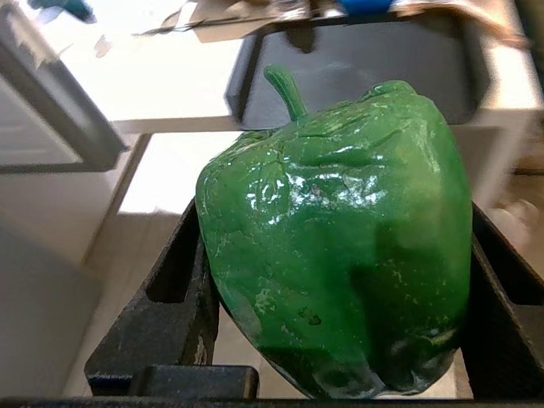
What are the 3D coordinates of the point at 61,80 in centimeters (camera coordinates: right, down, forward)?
(-33.0, -19.5, 60.6)

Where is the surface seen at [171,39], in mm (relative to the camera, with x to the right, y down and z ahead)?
(-211, -349, 798)

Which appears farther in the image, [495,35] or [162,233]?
[162,233]

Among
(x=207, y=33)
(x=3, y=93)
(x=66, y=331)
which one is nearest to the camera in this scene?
(x=3, y=93)

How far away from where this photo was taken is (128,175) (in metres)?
1.796

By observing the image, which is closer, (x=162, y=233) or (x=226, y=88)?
(x=226, y=88)

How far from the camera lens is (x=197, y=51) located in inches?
29.74

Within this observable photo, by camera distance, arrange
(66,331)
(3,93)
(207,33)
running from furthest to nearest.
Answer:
(66,331), (207,33), (3,93)

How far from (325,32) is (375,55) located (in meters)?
0.125

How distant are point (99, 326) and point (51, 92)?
1108mm

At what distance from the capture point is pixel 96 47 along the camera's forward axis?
0.822 metres

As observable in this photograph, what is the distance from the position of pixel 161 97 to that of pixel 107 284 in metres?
1.085

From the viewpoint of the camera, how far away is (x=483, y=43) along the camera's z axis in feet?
1.821

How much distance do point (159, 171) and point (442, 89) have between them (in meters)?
1.463

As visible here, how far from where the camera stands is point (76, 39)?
84.9 centimetres

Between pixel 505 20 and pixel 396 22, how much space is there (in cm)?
18.7

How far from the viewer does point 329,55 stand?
0.661m

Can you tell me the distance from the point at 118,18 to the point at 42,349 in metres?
1.093

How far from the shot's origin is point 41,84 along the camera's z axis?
21.83 inches

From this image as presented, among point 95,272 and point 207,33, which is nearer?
point 207,33

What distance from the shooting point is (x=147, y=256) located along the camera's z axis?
1.544m

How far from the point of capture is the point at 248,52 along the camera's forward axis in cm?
69.2

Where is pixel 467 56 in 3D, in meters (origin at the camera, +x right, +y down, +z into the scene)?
(0.321, -0.242, 0.577)
